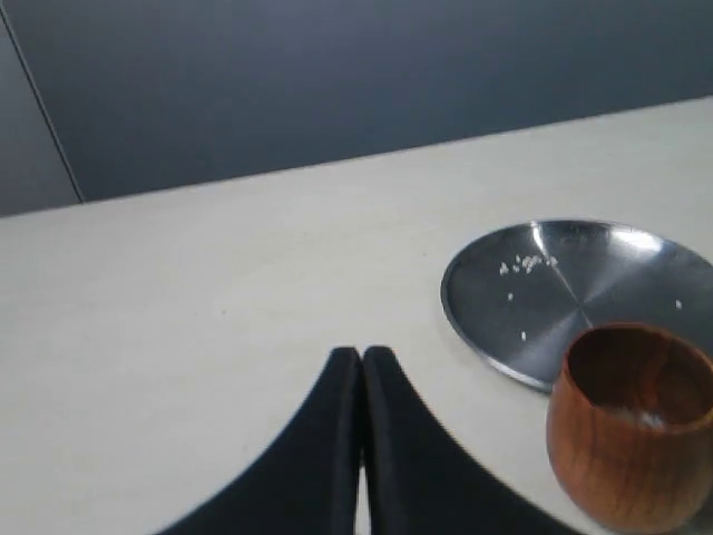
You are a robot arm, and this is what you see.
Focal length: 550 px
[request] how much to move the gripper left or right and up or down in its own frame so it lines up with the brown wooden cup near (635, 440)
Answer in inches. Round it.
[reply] 4 inches right, then 3 inches down
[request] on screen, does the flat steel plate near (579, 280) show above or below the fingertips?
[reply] Above
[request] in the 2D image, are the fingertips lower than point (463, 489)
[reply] No
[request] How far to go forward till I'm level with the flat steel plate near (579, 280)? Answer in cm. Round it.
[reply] Approximately 29 centimetres
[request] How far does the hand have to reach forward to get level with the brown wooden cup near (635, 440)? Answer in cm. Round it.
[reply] Approximately 8 centimetres
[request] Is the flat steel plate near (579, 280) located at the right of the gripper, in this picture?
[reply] Yes
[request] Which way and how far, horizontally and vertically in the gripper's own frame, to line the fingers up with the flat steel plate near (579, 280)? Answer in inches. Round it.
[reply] 7 inches right, then 4 inches down
